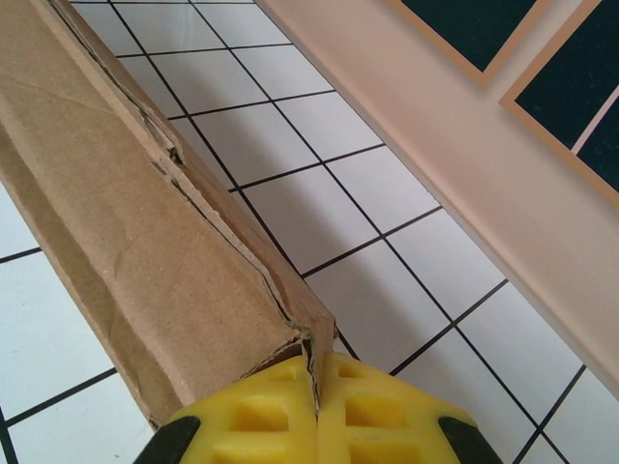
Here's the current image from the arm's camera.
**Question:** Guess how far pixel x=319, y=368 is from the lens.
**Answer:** Approx. 3.2 inches

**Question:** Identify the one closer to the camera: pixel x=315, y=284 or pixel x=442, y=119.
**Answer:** Pixel x=315, y=284

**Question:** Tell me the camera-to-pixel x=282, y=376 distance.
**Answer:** Approx. 3.1 inches

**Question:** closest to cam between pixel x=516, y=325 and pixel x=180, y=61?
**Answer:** Pixel x=516, y=325

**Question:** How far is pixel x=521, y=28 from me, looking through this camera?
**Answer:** Approx. 13.4 inches

